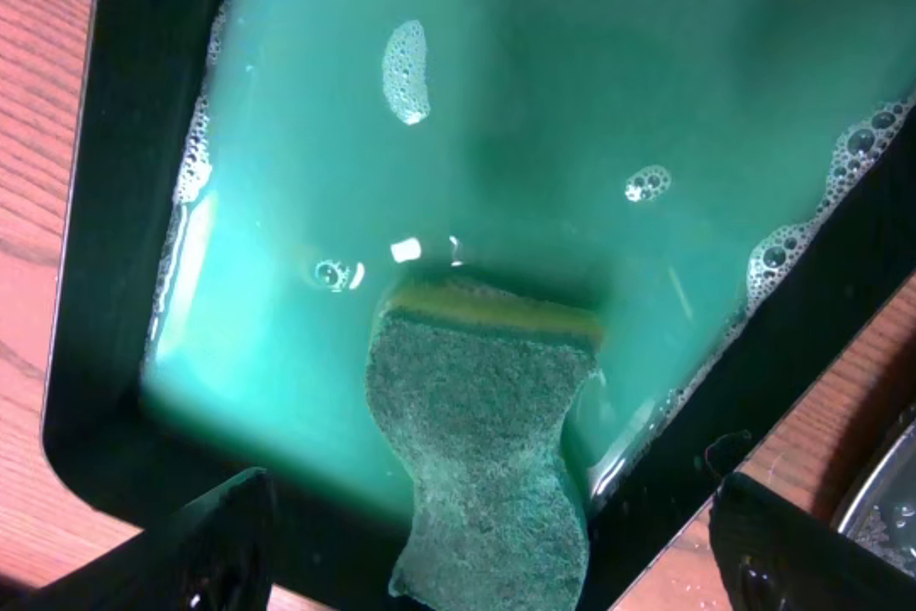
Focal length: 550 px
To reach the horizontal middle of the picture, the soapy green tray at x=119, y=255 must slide right.
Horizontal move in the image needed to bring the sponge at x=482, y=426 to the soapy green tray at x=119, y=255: left.
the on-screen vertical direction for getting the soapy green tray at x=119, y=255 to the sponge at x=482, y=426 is down
